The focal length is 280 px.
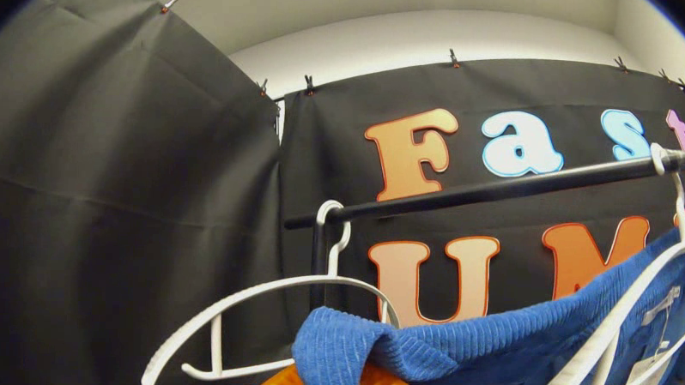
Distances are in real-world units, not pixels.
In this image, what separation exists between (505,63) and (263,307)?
3.866ft

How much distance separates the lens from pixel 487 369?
122 mm

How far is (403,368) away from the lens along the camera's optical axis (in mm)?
101

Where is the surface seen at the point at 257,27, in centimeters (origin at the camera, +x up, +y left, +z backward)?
(149.8, 65.2, -171.1)

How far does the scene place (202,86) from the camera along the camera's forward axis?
63.3 centimetres

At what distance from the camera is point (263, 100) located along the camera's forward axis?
0.952m

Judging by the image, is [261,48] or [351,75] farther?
[261,48]

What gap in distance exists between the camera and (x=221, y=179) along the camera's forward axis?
2.187ft

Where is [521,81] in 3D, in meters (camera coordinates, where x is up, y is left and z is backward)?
(0.430, -0.579, -0.687)

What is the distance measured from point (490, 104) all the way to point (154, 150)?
0.891m

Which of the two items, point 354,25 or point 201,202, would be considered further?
point 354,25

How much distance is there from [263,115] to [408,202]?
84.3 centimetres

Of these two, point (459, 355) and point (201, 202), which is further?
point (201, 202)

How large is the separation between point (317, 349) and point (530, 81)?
98.8 centimetres

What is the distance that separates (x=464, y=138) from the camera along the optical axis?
2.317 feet

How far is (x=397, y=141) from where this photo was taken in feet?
2.583

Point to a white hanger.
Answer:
(634,332)

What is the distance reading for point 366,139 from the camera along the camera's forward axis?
0.832m
